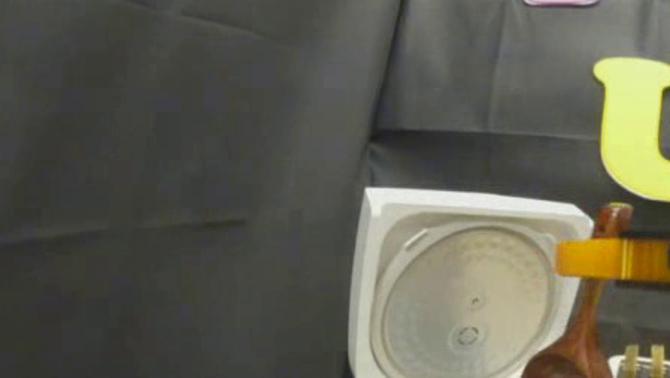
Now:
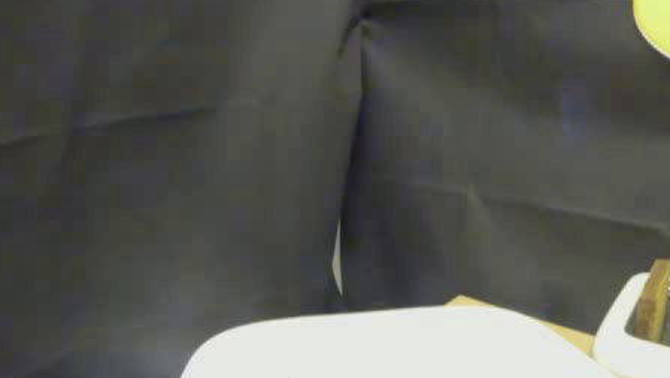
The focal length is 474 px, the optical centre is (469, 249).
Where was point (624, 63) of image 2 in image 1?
[592, 190]
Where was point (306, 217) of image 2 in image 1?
[324, 316]
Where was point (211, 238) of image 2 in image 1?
[248, 333]
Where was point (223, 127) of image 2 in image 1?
[262, 236]
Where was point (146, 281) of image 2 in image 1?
[193, 369]
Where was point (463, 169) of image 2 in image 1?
hidden
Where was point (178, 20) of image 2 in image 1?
[228, 136]
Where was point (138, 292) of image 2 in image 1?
out of view
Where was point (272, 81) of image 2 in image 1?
[301, 197]
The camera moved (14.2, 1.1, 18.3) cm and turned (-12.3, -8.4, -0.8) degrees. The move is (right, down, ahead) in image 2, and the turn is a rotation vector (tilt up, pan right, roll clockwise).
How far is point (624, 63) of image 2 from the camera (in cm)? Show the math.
Match in image 1: (592, 190)
Lens distortion: too large to triangulate
Depth by eye ≈ 68.7 cm
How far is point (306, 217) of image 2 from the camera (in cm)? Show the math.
Match in image 1: (324, 316)
Lens distortion: too large to triangulate
Depth by eye ≈ 87.9 cm
